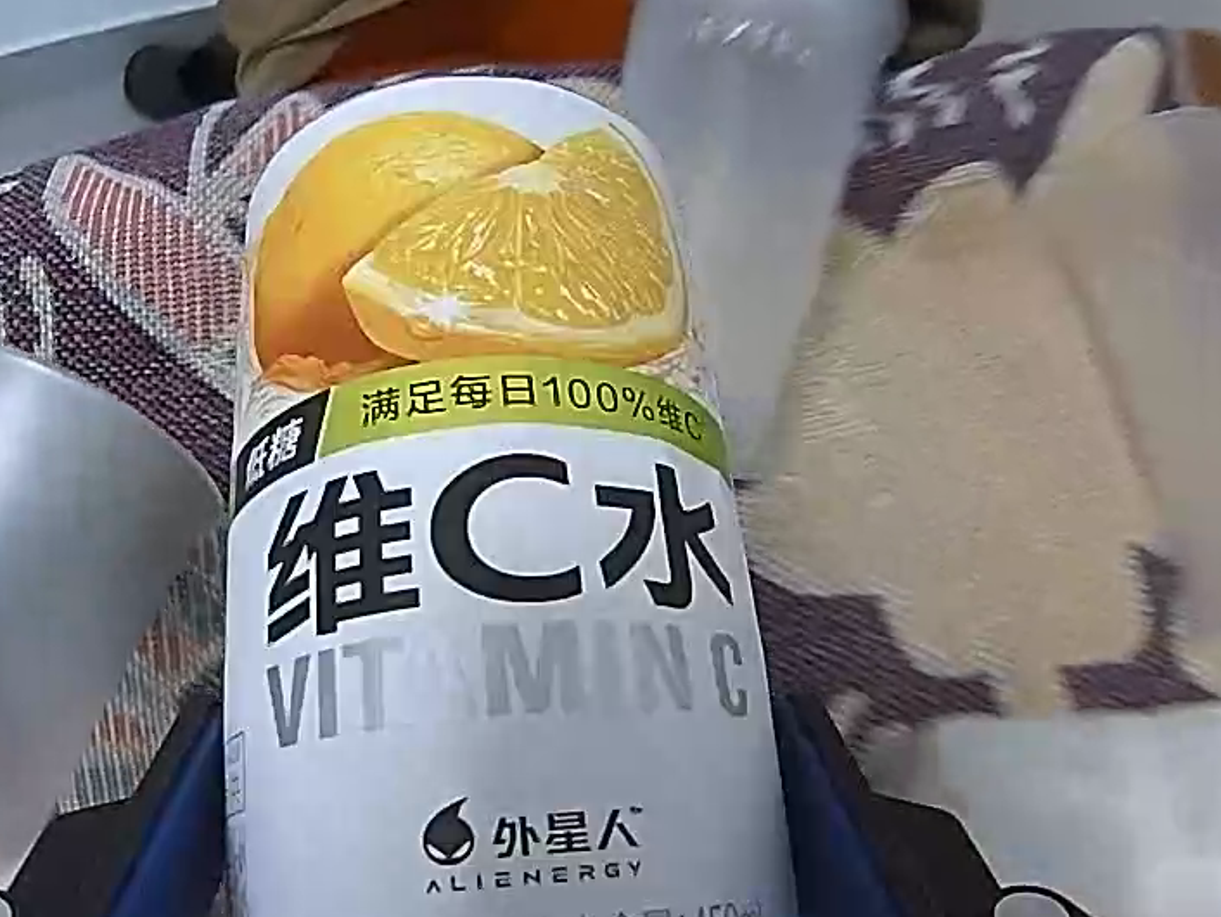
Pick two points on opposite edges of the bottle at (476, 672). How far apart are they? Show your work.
True span ≈ 5.4 cm
Endpoints: (225, 679), (761, 666)
Apparent span = sqrt((761 - 225)^2 + (679 - 666)^2) = 536 px
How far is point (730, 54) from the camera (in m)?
0.279
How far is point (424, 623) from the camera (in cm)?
9.4
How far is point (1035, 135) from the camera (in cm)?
33.2
